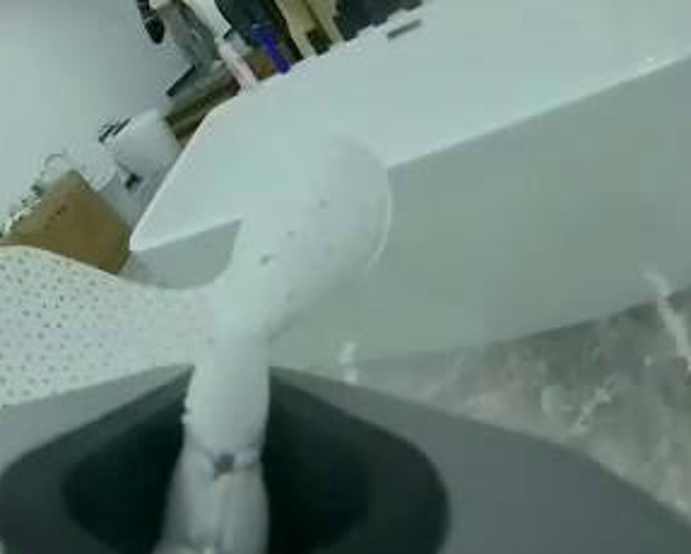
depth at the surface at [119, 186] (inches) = 85
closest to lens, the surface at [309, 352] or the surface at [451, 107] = surface at [451, 107]
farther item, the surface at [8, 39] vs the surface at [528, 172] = surface at [8, 39]
